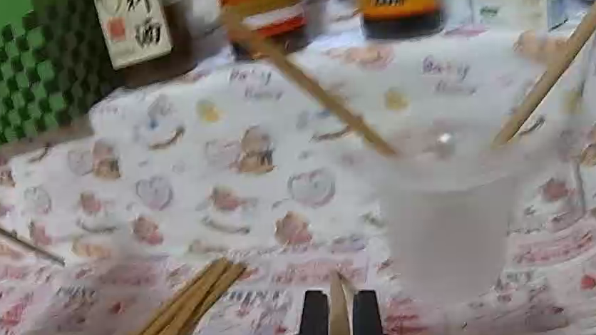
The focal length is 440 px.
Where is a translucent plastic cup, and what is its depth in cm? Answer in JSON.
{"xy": [446, 196], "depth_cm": 22.1}
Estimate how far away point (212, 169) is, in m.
0.326
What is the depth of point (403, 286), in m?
0.285
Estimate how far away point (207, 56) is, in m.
0.351
